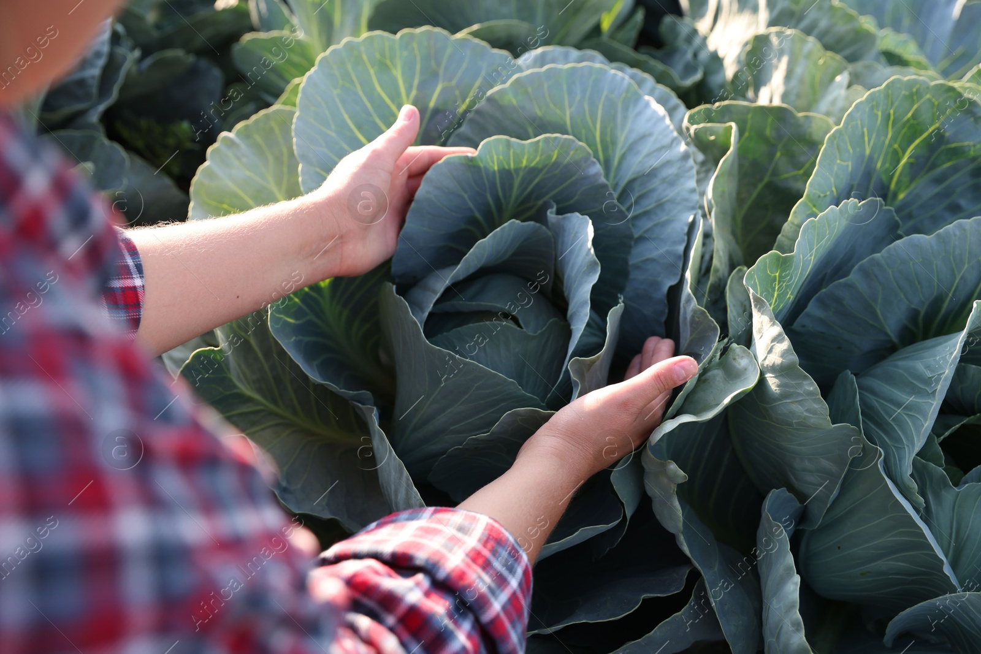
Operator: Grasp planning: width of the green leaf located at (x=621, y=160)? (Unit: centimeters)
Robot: Looks like 20.9 centimeters.
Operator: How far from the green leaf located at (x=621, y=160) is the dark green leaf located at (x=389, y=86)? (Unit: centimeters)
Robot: 21.7 centimeters
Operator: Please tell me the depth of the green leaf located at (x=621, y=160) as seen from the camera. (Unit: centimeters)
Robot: It's 86.8 centimeters away.
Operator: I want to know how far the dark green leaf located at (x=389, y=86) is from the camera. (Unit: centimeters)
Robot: Around 89.0 centimeters.
